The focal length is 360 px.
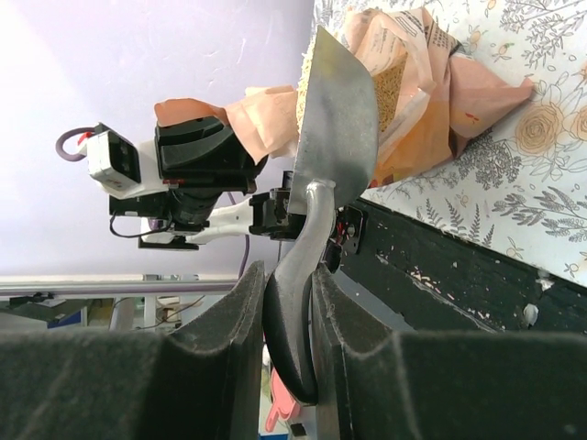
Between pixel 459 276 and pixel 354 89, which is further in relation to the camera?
pixel 459 276

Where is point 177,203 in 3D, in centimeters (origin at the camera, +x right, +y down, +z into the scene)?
(-13.3, -2.4, 41.1)

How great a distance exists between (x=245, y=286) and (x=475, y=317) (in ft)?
1.00

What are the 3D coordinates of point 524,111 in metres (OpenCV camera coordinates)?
(0.195, -0.095, 0.301)

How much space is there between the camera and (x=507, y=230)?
0.31m

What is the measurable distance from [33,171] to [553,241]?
2.940ft

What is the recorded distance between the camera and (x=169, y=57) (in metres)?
0.78

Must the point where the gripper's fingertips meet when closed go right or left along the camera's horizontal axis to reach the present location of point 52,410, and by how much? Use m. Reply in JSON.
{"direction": "left", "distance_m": 0.020}

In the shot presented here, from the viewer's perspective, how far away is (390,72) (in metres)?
0.28

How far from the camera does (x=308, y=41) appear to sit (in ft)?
2.80

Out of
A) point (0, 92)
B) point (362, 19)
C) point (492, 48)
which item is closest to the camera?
point (362, 19)

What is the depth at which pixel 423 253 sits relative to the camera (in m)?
0.42

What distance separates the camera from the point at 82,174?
2.556 ft

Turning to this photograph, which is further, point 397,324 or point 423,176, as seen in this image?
point 423,176

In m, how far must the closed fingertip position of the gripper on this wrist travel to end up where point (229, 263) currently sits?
0.80

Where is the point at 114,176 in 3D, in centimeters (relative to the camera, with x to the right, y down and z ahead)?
(-15.5, -4.1, 30.9)

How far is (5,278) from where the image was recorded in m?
0.77

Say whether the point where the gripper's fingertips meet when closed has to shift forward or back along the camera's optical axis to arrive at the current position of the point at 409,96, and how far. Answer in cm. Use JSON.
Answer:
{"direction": "forward", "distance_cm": 14.0}

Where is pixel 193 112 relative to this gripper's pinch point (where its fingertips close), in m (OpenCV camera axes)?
(-0.073, -0.102, 0.117)

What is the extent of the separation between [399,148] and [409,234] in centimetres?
14.8

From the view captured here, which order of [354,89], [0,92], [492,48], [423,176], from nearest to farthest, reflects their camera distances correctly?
1. [354,89]
2. [492,48]
3. [423,176]
4. [0,92]

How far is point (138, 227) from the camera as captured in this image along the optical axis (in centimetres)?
83.6

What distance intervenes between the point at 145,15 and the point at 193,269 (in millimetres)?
575

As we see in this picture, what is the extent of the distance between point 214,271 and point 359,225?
49.4 cm

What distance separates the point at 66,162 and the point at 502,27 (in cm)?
80.9

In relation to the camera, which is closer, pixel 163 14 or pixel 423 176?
pixel 423 176

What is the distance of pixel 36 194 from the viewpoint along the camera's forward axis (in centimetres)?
76.3
